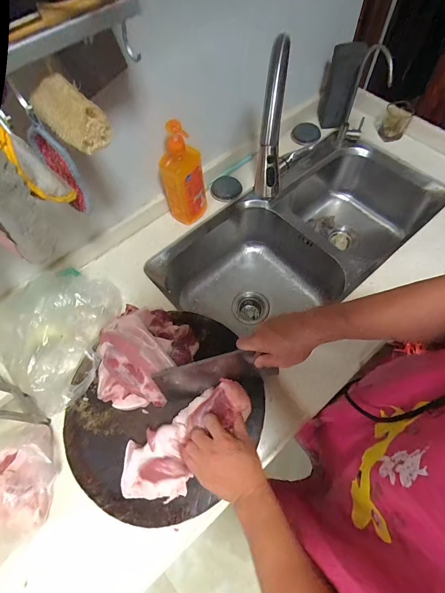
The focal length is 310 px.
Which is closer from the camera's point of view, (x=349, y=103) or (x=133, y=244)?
(x=133, y=244)

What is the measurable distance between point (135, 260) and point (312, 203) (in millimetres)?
674

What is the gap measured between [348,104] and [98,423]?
3.698ft

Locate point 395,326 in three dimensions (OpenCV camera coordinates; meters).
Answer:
(0.227, 0.039, 0.405)

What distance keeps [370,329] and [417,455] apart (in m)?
0.200

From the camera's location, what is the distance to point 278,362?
0.474 metres

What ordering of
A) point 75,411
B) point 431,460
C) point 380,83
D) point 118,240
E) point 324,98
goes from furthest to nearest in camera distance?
point 380,83 → point 324,98 → point 118,240 → point 75,411 → point 431,460

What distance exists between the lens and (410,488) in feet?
0.764

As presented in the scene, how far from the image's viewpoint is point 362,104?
2.981ft

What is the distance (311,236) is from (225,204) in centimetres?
24.3

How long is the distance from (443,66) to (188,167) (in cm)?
74.3

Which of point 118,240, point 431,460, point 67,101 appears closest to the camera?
point 431,460

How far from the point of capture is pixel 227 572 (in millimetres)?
1056

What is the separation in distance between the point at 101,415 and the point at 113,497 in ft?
0.443

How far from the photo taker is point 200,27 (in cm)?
65.3

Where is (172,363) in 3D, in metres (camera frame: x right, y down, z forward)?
(-0.087, 0.117, 0.540)

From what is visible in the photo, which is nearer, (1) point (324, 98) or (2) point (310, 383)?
(2) point (310, 383)

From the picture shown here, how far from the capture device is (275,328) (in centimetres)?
46.7

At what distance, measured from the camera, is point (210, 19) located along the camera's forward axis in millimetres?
620

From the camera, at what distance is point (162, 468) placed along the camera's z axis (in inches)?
18.35

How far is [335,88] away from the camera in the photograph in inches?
36.30

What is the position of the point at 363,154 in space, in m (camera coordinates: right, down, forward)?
(0.421, -0.425, 0.921)

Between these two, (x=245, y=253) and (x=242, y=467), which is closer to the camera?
(x=242, y=467)
